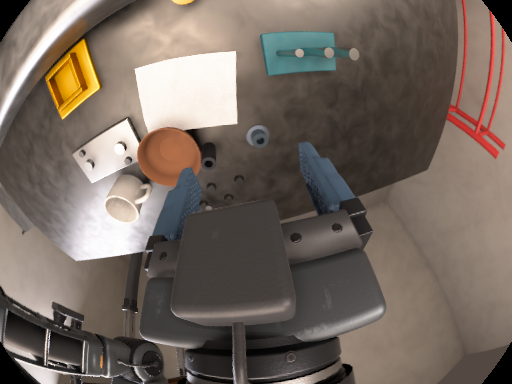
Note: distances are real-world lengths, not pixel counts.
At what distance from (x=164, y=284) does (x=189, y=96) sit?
0.308m

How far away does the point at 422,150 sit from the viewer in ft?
1.609

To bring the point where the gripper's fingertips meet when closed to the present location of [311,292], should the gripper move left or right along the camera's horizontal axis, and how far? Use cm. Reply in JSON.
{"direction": "right", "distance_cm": 2.6}

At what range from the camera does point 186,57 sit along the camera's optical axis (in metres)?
0.222

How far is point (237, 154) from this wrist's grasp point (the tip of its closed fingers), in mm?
234

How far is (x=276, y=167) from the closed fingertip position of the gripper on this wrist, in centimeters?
27.7

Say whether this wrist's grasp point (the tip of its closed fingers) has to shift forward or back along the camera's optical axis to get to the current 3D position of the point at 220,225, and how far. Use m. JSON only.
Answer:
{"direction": "back", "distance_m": 0.105}

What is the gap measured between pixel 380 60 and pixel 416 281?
2.313m

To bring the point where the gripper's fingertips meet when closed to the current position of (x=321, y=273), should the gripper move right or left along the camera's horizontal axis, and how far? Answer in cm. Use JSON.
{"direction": "right", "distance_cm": 3.1}

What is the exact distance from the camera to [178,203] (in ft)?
0.380

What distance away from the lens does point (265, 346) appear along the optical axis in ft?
0.123

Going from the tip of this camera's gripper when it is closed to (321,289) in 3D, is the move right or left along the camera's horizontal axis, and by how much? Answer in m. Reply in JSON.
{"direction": "right", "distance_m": 0.030}

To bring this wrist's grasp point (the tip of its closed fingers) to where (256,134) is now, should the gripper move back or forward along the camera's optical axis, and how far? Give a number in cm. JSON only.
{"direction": "forward", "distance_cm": 17.2}

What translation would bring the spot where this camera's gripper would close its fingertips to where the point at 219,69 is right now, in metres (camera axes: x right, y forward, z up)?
(-0.054, 0.094, 0.187)

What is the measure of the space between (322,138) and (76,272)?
7.756ft

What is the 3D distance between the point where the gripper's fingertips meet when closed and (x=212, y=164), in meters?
0.179

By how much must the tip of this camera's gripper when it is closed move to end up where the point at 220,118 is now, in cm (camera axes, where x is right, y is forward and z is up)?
(-5.9, 15.7, 11.7)

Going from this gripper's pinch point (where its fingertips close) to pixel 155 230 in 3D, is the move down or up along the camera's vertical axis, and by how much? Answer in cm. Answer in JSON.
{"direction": "down", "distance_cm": 4.6}

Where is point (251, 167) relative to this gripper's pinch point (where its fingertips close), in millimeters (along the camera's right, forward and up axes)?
(-2, 255, 35)

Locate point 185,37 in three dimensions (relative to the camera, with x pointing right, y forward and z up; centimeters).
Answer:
(-11.6, 20.0, 25.5)
